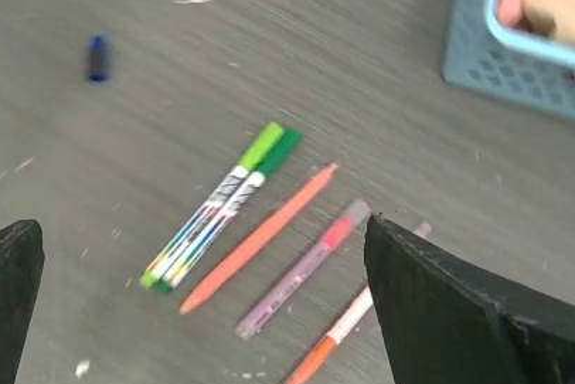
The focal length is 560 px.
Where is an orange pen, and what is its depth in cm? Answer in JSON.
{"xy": [240, 255], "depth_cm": 35.5}
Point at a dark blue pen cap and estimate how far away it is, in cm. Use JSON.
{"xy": [98, 48], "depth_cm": 39.8}
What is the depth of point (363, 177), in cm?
38.5
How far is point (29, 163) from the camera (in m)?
0.38
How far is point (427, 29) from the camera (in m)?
0.43
